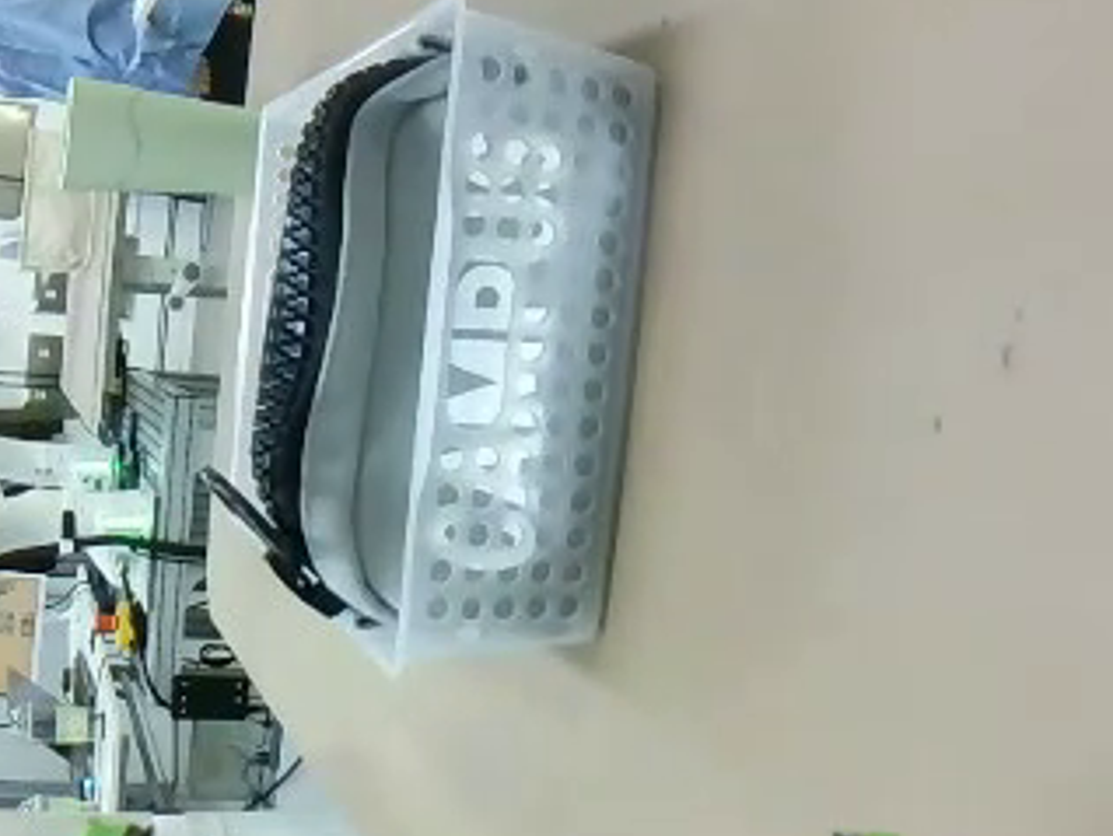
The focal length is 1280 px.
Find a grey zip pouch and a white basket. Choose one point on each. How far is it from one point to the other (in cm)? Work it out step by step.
Grey zip pouch: pixel (369, 299), depth ≈ 41.4 cm
White basket: pixel (558, 78), depth ≈ 38.1 cm
Gap across the image ≈ 8.8 cm
Depth gap = 41.4 - 38.1 = 3.3 cm
Total distance = √(gap across the image² + depth gap²) = √(8.8² + 3.3²) = 9.4 cm
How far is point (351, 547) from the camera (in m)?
0.42
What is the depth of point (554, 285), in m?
0.40
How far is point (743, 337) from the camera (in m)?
0.37
